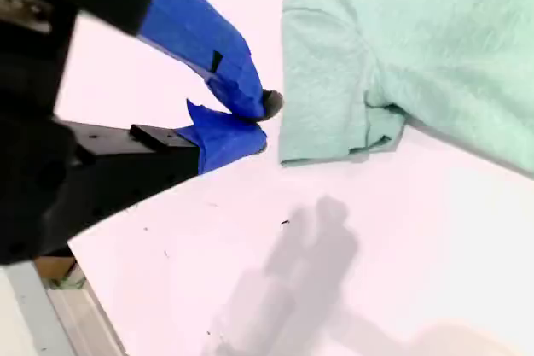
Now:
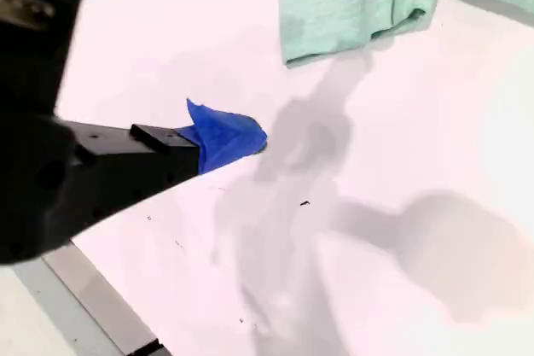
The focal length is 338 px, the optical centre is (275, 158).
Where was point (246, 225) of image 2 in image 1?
[229, 241]
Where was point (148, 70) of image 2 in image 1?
[176, 103]
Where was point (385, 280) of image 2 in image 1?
[340, 302]
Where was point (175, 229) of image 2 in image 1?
[167, 239]
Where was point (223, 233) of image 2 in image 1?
[208, 246]
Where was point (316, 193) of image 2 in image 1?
[293, 217]
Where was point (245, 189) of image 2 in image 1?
[234, 208]
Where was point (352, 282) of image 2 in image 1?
[312, 302]
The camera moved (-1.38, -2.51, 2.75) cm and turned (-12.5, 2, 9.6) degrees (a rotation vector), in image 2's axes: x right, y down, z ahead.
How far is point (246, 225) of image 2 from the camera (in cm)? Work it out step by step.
Match in image 1: (229, 241)
Lens distortion: small
Without the rotation = (229, 241) rotated by (12.5, -2, -9.6) degrees = (227, 173)
Shift in y = 173 - 225 = -52 px
Pixels from centre = 173 - 158 = 15 px
Depth = (focal length * move down - pixels from centre * move ahead) / shift = (338 * (-2.51) - 15 * 2.75) / (-52) = (-848.38 - 41.25) / (-52) = -889.63 / (-52) = 17.1 cm
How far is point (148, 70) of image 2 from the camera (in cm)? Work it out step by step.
Match in image 1: (176, 103)
Lens distortion: small
Without the rotation = (176, 103) rotated by (12.5, -2, -9.6) degrees = (142, 43)
Shift in y = 43 - 70 = -27 px
Pixels from centre = 43 - 158 = -115 px
Depth = (focal length * move down - pixels from centre * move ahead) / shift = (338 * (-2.51) - (-115) * 2.75) / (-27) = (-848.38 - (-316.25)) / (-27) = -532.13 / (-27) = 19.7 cm
